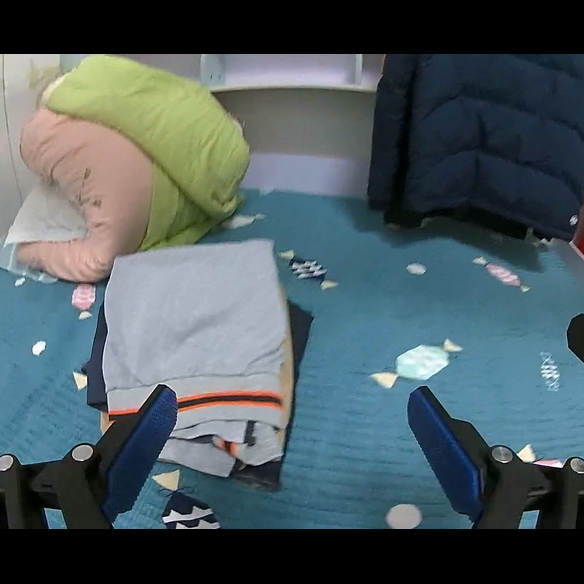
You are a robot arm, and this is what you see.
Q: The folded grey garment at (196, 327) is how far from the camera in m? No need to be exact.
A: about 0.35 m
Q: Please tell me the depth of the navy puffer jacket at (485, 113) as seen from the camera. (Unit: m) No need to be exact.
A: about 0.50 m
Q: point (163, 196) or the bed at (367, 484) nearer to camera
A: the bed at (367, 484)
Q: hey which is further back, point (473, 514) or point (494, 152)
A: point (494, 152)
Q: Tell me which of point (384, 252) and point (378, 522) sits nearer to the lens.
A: point (378, 522)
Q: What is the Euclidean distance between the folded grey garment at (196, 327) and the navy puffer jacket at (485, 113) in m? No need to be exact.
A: about 0.70 m
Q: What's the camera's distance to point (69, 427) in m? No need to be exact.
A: about 0.35 m
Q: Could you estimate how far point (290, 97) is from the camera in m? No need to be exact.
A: about 0.83 m
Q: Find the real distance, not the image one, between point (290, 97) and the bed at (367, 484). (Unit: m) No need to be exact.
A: about 0.98 m
